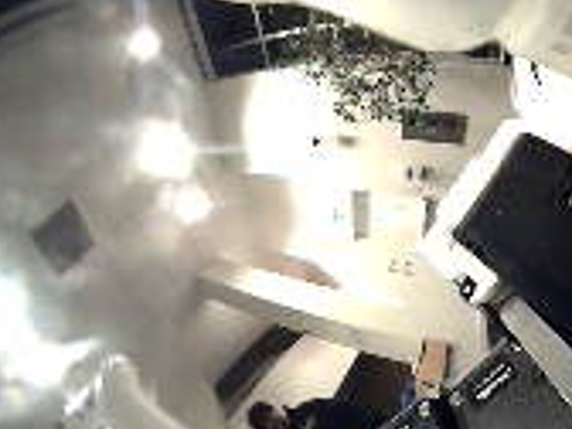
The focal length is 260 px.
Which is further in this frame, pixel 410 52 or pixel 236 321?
pixel 236 321

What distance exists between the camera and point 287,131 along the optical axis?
3550 mm

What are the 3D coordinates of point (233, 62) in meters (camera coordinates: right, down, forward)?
(-0.922, -2.341, 3.795)

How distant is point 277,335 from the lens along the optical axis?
16.751 feet

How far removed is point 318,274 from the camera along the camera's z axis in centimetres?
460.2

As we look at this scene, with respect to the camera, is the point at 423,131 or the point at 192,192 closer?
the point at 423,131

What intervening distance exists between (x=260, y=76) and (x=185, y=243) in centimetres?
262.2

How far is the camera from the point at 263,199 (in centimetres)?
462.8

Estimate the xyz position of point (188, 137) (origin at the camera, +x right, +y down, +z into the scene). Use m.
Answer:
(-1.483, -1.137, 3.837)

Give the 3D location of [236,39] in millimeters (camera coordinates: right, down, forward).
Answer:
(-890, -2664, 3609)

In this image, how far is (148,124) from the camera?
331.0 centimetres

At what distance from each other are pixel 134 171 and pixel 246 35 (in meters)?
2.457

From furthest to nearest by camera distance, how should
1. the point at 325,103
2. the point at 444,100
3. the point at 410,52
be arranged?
the point at 325,103
the point at 444,100
the point at 410,52

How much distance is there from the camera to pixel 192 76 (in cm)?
368.9

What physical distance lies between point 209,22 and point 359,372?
640.0cm

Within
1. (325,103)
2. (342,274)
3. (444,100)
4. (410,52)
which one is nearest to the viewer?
(410,52)

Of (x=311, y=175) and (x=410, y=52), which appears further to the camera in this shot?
(x=311, y=175)

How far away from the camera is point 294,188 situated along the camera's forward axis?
4187 millimetres

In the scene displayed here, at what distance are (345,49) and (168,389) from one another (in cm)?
486.5

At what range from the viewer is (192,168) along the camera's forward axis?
12.940 feet

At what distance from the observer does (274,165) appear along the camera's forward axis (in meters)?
3.931

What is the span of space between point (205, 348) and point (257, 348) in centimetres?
115.9

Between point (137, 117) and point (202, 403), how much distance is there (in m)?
4.491
